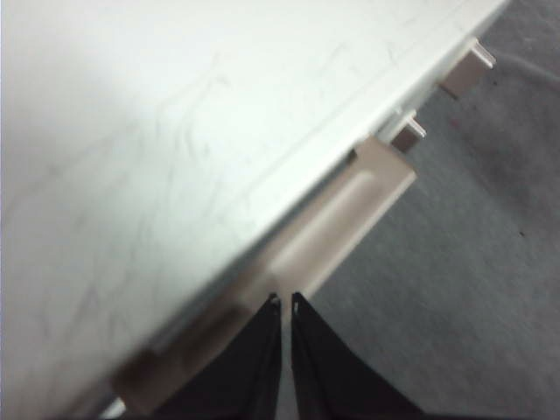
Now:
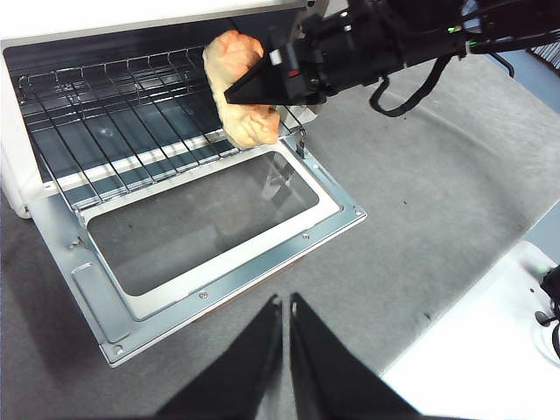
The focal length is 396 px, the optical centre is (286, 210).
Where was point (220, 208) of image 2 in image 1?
hidden
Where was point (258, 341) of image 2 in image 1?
on the gripper
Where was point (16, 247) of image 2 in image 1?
out of view
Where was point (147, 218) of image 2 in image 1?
hidden
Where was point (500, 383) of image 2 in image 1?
out of view
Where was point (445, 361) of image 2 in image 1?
out of view
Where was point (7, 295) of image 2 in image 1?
out of view
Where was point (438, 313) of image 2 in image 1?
out of view
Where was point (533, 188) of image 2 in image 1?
out of view
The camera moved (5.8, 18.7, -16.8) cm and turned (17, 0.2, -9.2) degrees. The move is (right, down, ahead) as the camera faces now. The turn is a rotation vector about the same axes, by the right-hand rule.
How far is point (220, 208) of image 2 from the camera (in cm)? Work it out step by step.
Match in image 1: hidden, so can't triangulate
Depth by eye ≈ 44.6 cm
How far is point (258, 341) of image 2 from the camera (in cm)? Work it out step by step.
Match in image 1: it moves with the camera, so can't triangulate
Depth by eye ≈ 8.9 cm
